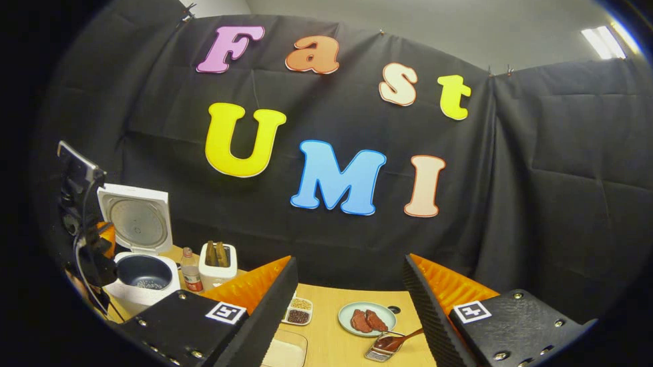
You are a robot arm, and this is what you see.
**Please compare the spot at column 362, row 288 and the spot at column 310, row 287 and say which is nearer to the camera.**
spot at column 310, row 287

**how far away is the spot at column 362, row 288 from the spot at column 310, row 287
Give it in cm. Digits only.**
28.5

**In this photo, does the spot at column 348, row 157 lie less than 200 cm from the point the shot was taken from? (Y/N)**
Y

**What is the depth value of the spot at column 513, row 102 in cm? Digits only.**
69.9

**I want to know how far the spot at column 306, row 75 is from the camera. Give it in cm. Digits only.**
79.2

